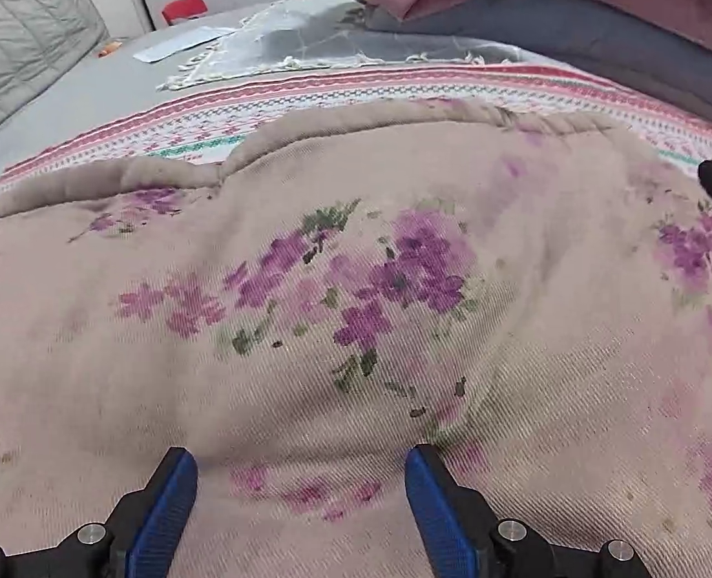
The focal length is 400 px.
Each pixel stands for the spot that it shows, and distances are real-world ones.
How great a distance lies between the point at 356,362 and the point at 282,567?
5.9cm

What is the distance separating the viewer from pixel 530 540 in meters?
0.064

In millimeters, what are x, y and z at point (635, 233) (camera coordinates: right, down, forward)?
(116, -27, 133)

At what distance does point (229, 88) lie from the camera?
1.433 feet

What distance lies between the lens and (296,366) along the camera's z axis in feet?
0.360

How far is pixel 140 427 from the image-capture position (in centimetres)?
10.6

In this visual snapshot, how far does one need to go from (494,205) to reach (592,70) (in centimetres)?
49.6

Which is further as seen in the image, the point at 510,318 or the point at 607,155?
the point at 607,155

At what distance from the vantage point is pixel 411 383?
0.350 ft

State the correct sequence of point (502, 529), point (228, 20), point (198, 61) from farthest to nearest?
1. point (228, 20)
2. point (198, 61)
3. point (502, 529)

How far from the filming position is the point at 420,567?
0.248 ft

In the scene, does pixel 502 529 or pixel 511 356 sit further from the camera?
pixel 511 356

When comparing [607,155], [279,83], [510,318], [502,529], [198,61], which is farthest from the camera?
[198,61]

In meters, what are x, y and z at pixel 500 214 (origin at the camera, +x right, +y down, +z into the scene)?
(0.053, -0.028, 0.137)

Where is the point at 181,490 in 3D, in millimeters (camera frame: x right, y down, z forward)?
(-44, 51, 84)

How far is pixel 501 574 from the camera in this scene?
0.189ft

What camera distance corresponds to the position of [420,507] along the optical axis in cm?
8.6

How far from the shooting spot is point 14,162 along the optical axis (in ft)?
1.476

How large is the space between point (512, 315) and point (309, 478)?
76mm

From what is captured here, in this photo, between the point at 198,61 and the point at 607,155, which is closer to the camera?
the point at 607,155

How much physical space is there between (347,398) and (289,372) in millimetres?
18

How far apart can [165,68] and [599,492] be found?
2.686 feet

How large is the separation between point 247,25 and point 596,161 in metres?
0.906
